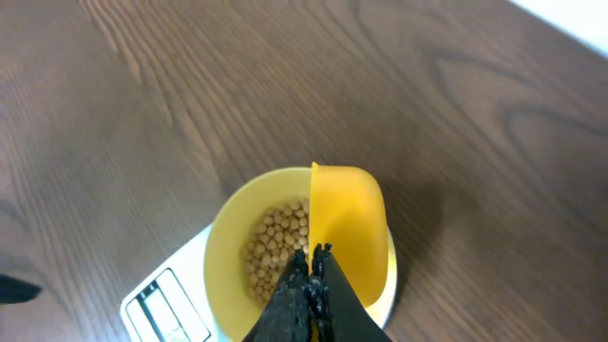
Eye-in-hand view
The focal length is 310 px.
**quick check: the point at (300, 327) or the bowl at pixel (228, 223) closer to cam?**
the point at (300, 327)

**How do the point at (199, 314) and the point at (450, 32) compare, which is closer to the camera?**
the point at (199, 314)

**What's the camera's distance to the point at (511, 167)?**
266 mm

